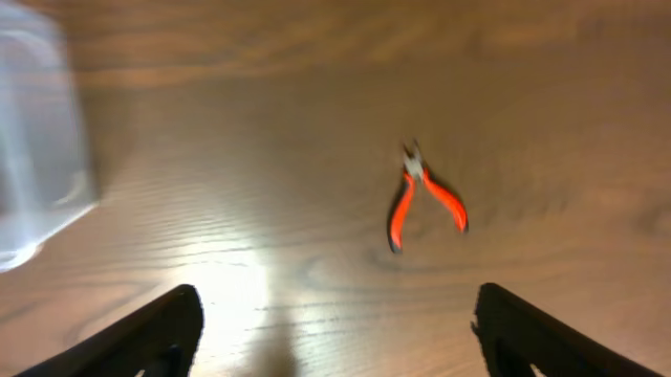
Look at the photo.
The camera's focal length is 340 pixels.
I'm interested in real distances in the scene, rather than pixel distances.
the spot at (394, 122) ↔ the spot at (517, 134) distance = 13 centimetres.
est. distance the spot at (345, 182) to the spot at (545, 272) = 25 centimetres.
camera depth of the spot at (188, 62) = 29 centimetres.
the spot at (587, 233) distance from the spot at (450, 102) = 22 centimetres.
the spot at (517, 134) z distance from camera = 34 centimetres.
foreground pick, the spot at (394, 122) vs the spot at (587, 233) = The spot at (394, 122).
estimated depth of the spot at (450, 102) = 32 centimetres.
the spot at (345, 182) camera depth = 33 centimetres.
